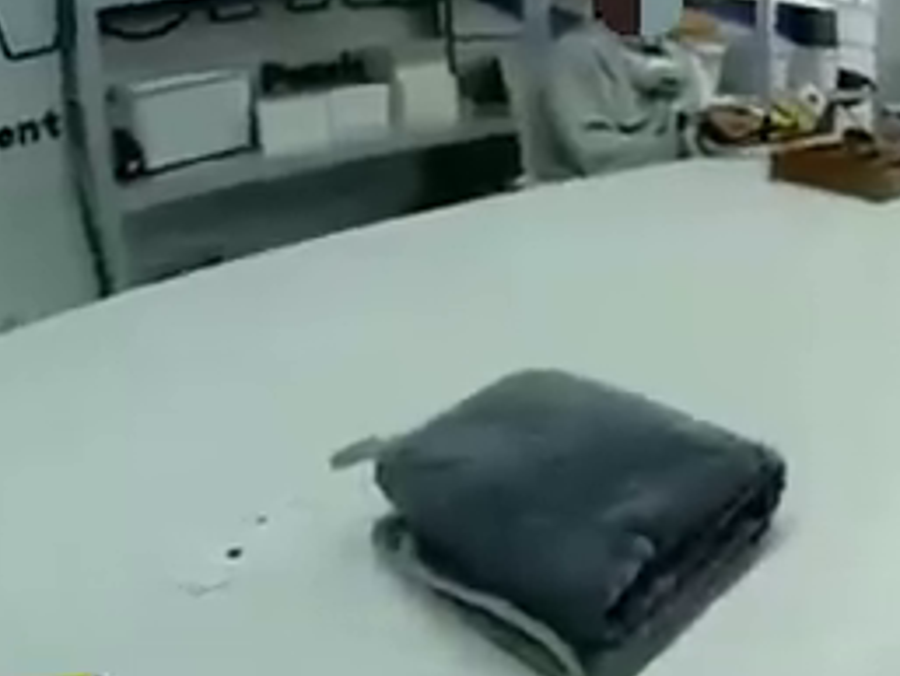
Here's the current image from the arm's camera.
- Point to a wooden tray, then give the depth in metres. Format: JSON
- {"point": [856, 162], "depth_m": 1.23}
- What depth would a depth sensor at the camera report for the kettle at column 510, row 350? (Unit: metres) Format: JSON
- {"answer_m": null}
